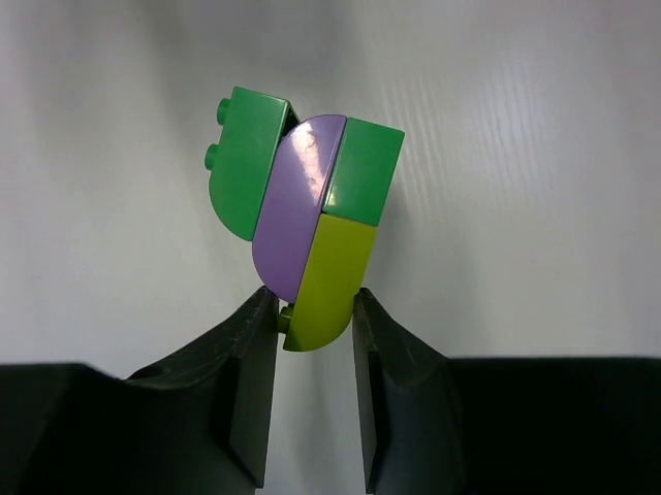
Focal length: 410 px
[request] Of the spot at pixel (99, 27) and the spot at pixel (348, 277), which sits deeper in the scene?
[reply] The spot at pixel (99, 27).
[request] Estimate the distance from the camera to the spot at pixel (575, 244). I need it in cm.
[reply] 20.3 cm.
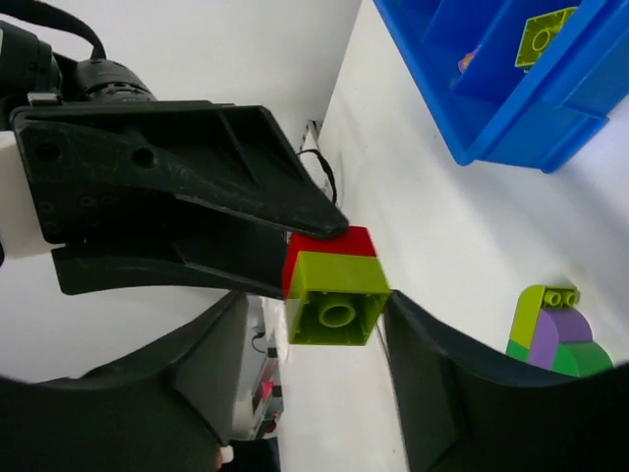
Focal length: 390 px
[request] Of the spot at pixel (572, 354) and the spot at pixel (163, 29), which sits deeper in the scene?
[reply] The spot at pixel (163, 29).
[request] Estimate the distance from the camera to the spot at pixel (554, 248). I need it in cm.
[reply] 29.1 cm.
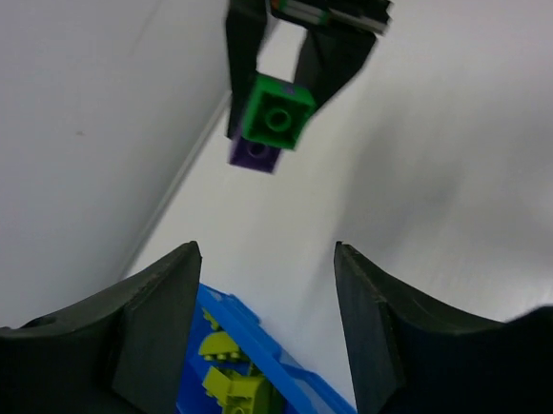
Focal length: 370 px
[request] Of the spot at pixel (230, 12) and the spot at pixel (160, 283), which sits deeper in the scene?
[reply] The spot at pixel (230, 12).
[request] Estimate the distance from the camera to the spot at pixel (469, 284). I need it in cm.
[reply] 28.0 cm.
